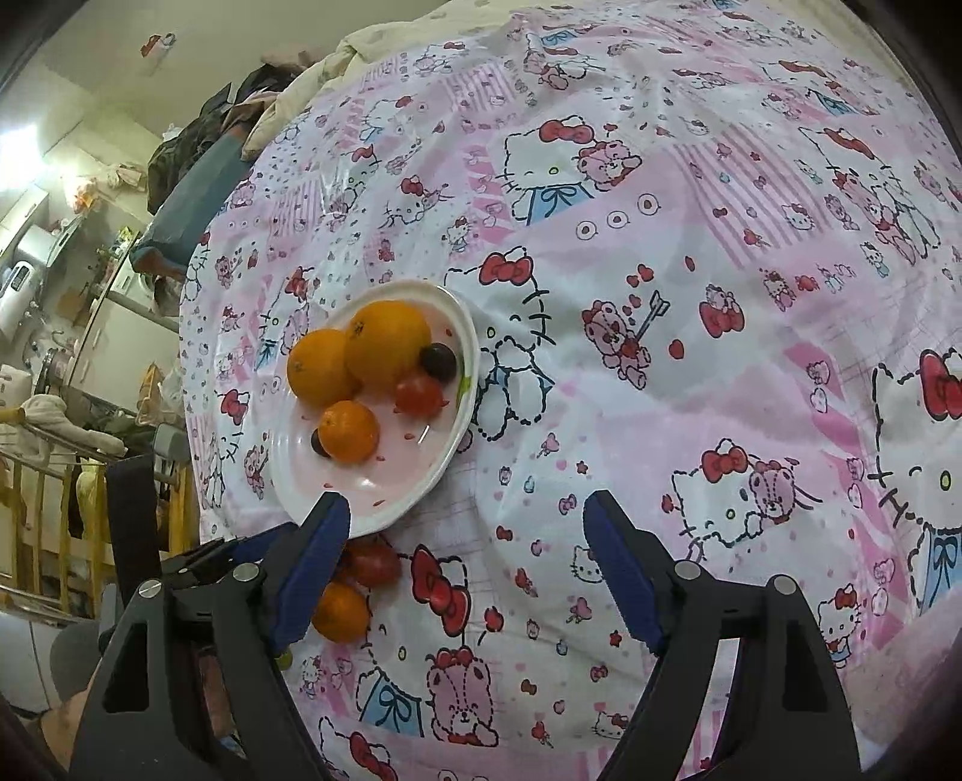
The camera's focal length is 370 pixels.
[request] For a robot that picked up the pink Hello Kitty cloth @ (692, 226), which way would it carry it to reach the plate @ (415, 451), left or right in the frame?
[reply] Left
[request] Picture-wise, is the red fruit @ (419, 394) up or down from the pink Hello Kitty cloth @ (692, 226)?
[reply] Down
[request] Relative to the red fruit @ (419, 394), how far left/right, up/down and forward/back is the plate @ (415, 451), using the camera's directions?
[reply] Left: 0.4 cm, then down: 3.7 cm, then forward: 1.0 cm
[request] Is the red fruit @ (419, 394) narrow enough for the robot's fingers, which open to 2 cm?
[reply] No
